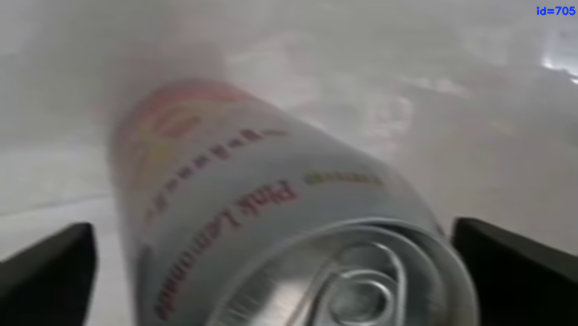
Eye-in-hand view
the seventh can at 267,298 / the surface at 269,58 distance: 0.125 m
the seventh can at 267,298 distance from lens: 0.084 m
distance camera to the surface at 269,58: 0.191 m
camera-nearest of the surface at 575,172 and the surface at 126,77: the surface at 126,77
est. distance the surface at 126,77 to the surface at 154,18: 0.023 m
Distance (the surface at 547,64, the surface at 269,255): 0.216 m
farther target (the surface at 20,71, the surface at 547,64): the surface at 547,64
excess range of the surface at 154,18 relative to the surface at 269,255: 0.090 m
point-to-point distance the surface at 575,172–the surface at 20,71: 0.270 m
